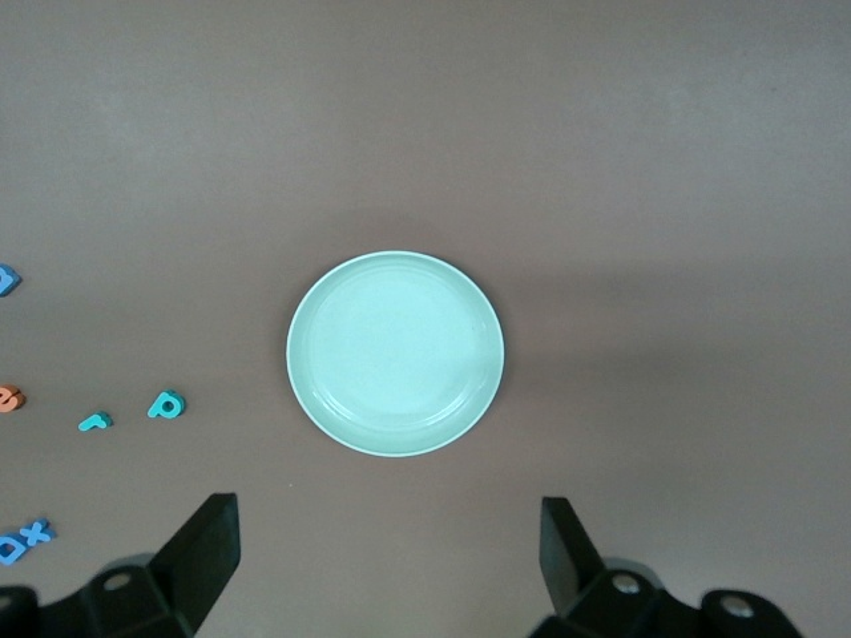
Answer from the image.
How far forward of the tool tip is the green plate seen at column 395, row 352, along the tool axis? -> 334 mm
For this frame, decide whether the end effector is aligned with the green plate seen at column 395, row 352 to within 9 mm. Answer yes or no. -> No
